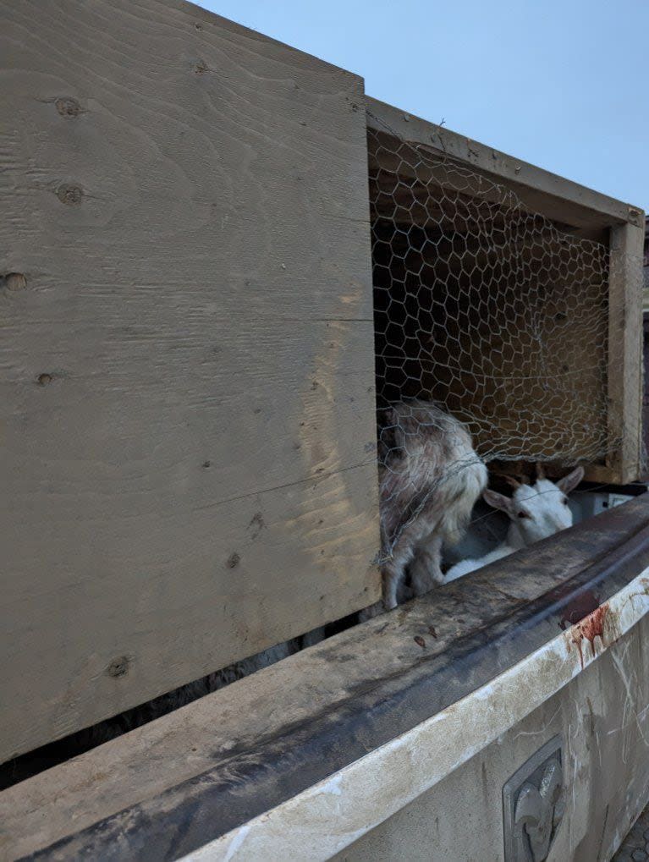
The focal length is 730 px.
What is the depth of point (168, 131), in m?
0.998
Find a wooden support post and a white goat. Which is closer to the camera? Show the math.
Wooden support post: pixel (624, 350), depth ~ 193.2 cm
White goat: pixel (424, 493), depth ~ 169.8 cm
Comparison: 169.8 < 193.2
Answer: white goat
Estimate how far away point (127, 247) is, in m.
0.971
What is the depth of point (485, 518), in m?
2.453
